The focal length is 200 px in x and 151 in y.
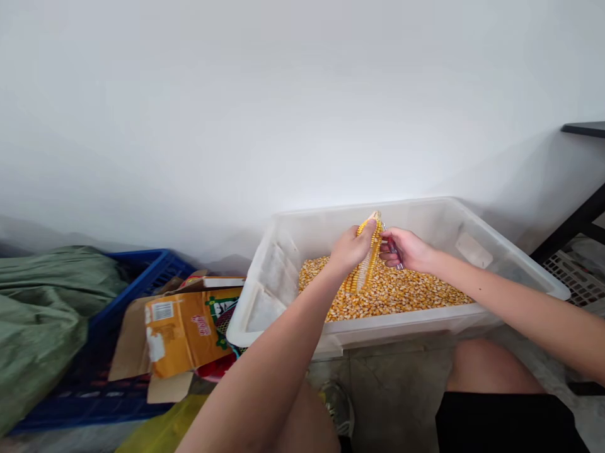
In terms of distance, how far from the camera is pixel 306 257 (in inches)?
27.95

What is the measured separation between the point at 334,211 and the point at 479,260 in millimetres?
393

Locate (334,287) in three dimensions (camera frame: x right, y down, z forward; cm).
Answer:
(4.5, 11.3, 27.4)

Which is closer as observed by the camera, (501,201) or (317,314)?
(317,314)

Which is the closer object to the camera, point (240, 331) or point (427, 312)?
point (427, 312)

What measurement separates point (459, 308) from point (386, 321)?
0.353 feet

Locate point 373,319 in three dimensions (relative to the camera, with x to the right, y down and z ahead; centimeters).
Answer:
(9.8, 17.5, 26.3)

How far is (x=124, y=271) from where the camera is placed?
791 millimetres

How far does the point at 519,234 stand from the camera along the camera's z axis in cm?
56.3

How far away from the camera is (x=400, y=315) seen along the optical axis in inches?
9.91

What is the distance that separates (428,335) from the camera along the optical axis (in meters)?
0.38

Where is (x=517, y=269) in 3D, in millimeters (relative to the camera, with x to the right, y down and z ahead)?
(380, 103, 266)

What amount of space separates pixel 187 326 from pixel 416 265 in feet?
1.78

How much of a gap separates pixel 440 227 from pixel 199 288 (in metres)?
0.69

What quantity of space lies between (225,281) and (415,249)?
0.52 meters

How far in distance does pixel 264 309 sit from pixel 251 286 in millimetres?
66

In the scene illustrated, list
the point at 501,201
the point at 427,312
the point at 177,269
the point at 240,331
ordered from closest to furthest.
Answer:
the point at 427,312 < the point at 240,331 < the point at 501,201 < the point at 177,269

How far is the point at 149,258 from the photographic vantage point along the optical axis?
87.4cm

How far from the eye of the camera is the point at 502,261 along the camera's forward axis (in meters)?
0.30

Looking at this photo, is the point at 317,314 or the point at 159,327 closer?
the point at 317,314

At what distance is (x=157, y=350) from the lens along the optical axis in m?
0.48

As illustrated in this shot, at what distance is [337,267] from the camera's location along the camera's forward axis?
0.28m

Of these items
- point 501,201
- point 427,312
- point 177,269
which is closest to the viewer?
point 427,312
